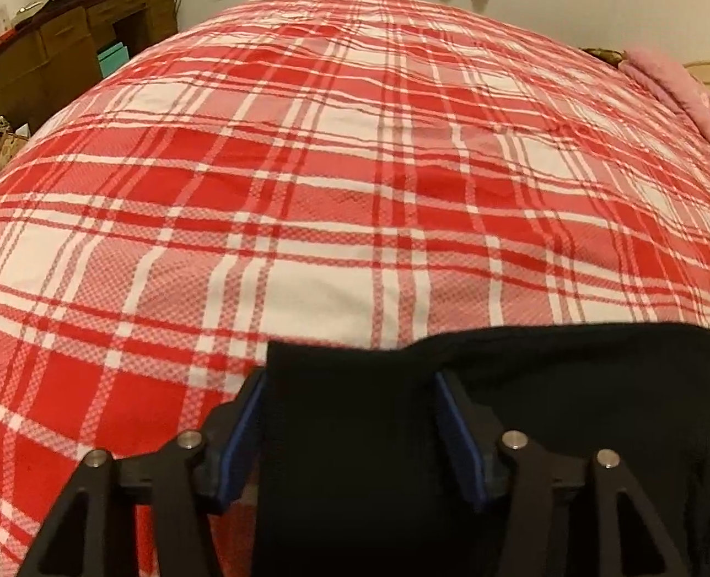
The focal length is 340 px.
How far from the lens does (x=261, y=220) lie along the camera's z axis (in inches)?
6.73

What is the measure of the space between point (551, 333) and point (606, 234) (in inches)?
5.47

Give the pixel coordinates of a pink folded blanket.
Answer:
(687, 100)

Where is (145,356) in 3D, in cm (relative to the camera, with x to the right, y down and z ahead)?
(-8.8, 2.9, 12.0)

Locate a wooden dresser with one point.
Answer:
(64,55)

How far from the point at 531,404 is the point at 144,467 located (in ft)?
0.467

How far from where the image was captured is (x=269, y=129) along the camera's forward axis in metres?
0.225

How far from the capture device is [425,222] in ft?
0.617

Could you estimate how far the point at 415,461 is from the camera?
0.110 metres

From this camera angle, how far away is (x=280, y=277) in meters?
0.154

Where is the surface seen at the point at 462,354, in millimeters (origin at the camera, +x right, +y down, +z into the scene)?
(44, 27, 132)

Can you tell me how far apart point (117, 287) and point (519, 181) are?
272 mm

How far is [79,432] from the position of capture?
3.65 inches

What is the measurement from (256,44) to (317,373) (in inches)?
15.91

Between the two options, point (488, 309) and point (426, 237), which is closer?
point (488, 309)

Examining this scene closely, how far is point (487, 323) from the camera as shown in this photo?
0.154 metres

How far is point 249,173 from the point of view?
0.193 metres

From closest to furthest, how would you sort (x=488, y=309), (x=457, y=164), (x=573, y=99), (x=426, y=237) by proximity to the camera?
(x=488, y=309)
(x=426, y=237)
(x=457, y=164)
(x=573, y=99)

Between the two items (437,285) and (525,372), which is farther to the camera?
(437,285)
